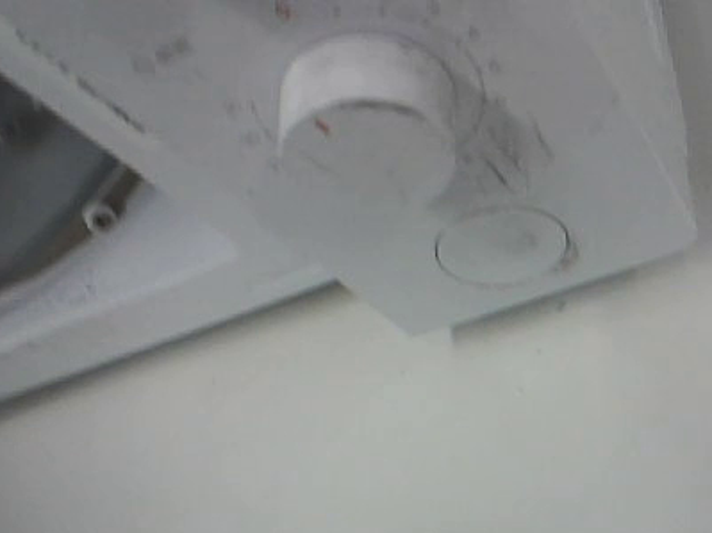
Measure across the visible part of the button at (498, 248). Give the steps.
True size ≈ 3.5 cm
Opposite edges: (438, 262), (566, 234)
Size in pixels = √((566 - 438)² + (262 - 234)²) = 131 px
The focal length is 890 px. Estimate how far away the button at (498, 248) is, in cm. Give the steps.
Distance = focal length × true size / size in pixels = 890 × 3.5 / 131 = 23.8 cm
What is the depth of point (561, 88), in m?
0.190
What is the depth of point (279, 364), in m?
0.330
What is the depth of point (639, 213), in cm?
22.9
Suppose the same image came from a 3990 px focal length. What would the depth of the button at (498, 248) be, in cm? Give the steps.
Distance = focal length × true size / size in pixels = 3990 × 3.5 / 131 = 106.6 cm
